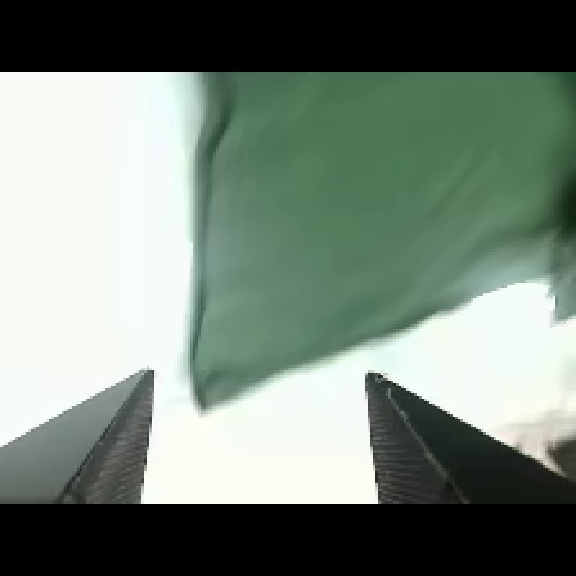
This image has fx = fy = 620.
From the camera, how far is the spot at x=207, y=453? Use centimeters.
39.0 cm
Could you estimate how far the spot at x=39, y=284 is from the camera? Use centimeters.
25.2 cm
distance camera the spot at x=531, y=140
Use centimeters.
34.7 cm
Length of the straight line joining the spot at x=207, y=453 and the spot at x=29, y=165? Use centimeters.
22.9 cm
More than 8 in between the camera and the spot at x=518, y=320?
Yes
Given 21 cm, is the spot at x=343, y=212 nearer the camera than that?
No
